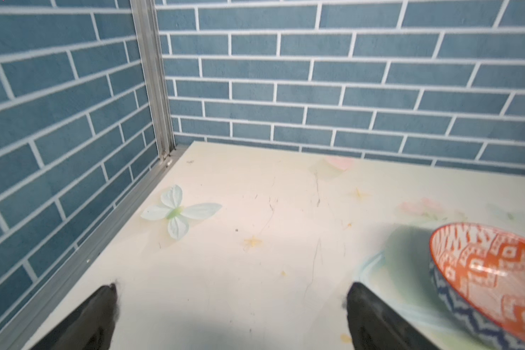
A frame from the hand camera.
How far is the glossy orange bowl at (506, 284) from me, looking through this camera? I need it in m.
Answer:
0.240
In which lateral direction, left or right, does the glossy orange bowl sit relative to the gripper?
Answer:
right
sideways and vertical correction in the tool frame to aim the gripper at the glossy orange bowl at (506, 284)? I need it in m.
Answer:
right 0.279, down 0.131
